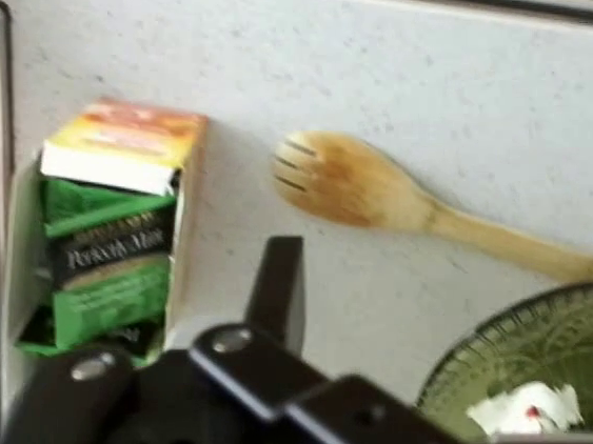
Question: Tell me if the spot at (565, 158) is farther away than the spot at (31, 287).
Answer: Yes

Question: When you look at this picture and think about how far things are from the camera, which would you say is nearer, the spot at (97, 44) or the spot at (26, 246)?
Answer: The spot at (26, 246)

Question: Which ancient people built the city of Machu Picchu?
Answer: The Inca built Machu Picchu.

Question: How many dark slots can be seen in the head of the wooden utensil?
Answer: There are three dark slots in its head.

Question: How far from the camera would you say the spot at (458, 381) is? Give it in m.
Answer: Approximately 0.426 m

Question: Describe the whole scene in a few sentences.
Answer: A pale speckled surface holds an open box of green and black packets on the left, with an orange, yellow and white carton at its top end. A wooden utensil lies on the right, and below it is part of a green patterned glass dish with something white and crumpled in it. A black gripper reaches in from the bottom of the view.

